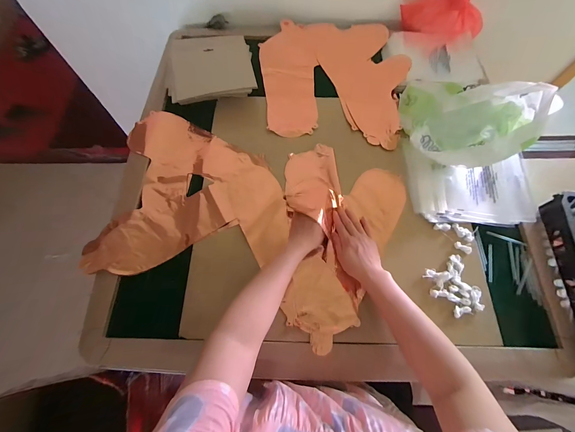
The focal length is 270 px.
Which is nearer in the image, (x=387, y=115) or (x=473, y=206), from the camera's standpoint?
(x=473, y=206)

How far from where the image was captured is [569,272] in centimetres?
54.3

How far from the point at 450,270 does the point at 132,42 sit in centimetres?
136.9

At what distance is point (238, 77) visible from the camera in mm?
683

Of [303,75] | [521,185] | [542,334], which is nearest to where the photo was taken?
[542,334]

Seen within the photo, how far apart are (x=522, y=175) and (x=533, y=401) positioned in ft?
1.561

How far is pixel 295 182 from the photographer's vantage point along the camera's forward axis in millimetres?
607

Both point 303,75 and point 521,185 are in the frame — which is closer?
point 521,185

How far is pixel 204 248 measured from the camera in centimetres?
55.0

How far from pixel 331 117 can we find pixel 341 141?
73mm

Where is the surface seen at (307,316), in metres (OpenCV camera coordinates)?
(0.039, 0.191, 0.506)

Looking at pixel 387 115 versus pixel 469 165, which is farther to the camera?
pixel 387 115

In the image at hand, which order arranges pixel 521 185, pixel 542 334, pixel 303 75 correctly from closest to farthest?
pixel 542 334
pixel 521 185
pixel 303 75

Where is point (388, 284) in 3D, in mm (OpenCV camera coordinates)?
(178, 120, 468)

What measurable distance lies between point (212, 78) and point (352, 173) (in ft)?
1.403

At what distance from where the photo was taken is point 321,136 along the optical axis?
2.132 ft

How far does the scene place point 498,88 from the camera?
504 millimetres

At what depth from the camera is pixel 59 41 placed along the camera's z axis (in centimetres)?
87.2

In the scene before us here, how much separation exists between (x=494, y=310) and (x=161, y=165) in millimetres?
766

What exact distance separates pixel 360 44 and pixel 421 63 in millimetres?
185

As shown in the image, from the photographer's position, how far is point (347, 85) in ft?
2.391

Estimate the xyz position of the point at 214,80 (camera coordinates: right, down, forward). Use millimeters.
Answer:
(-187, -344, 674)

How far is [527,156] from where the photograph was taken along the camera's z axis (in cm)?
177.1
